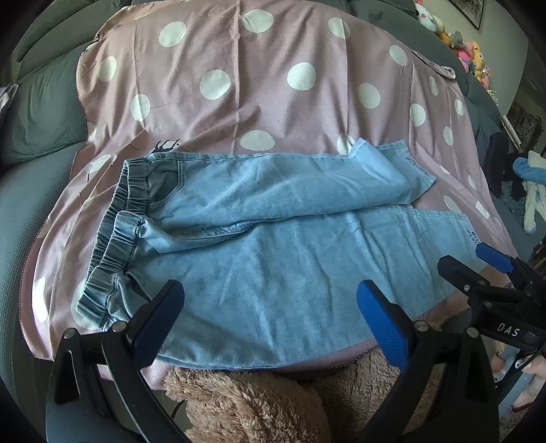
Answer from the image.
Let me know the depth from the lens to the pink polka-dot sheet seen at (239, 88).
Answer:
Depth: 38.3 centimetres.
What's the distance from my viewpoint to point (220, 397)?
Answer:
Estimated at 12.4 centimetres.
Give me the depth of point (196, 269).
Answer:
Somewhere near 21.0 centimetres.
